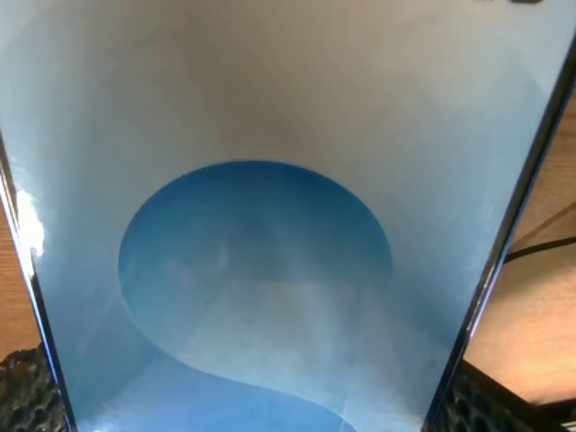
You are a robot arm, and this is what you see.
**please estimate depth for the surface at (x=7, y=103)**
0.057 metres.

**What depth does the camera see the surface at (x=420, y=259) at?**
0.072 metres.

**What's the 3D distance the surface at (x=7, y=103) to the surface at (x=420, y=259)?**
0.062 metres.

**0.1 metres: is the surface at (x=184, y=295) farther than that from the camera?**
No.

